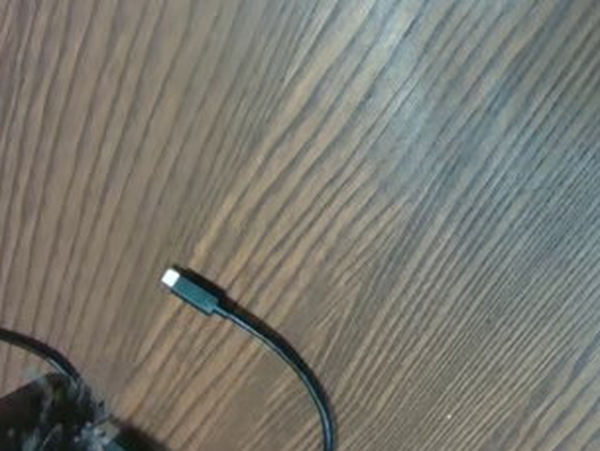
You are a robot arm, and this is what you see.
i need the depth for the spot at [276, 414]
Reply in plain English.

The camera sees the spot at [276, 414] at a depth of 0.340 m.

How far back from the lens is the spot at [408, 264]? Reply in plain English.

The picture puts the spot at [408, 264] at a depth of 0.277 m.

Q: distance between the spot at [201, 402] and the spot at [408, 264]? Reply in plain English.

The spot at [201, 402] and the spot at [408, 264] sit about 0.145 m from each other.

which is nearer, the spot at [333, 371] or the spot at [439, 2]
Reply in plain English.

The nearer to the camera, of the spot at [333, 371] and the spot at [439, 2], is the spot at [439, 2].

Are the camera and the spot at [201, 402] less than 0.2 m apart? Yes or no?

no

How far does the camera sit from the spot at [16, 2]? Reply in plain English.

The camera depth at the spot at [16, 2] is 0.299 m.

